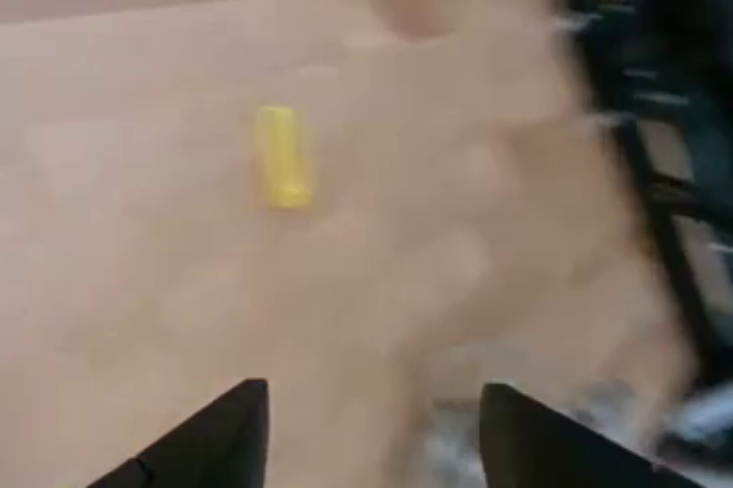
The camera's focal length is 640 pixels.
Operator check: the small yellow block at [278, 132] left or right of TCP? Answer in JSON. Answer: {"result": "left"}
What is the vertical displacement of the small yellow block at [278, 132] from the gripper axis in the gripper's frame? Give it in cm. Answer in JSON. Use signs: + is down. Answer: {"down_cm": -1.7}
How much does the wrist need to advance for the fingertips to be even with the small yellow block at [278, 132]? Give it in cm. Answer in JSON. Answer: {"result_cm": 30.1}
